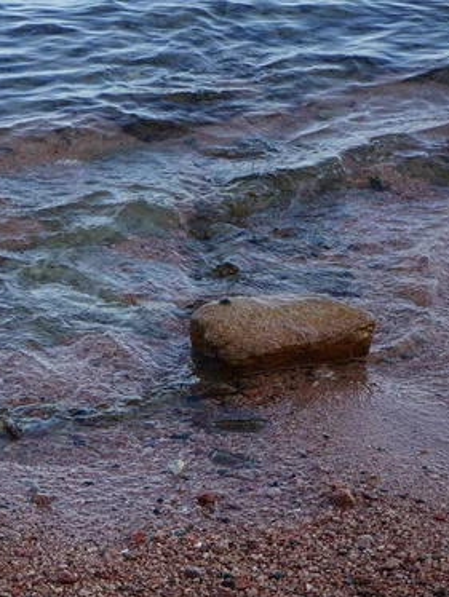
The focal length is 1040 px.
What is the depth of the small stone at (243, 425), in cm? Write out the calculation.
Opposite edges: (213, 425), (264, 425)
True span ≈ 27.3 cm
Span in pixels = 264 − 213 = 51 px
Depth = focal length × true span / span in pixels = 1040 × 27.3 / 51 = 556.7 cm
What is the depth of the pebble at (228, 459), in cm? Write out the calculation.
Opposite edges: (210, 455), (251, 463)
True span ≈ 21.0 cm
Span in pixels = √((251 − 210)² + (463 − 455)²) = 42 px
Depth = focal length × true span / span in pixels = 1040 × 21.0 / 42 = 520.0 cm
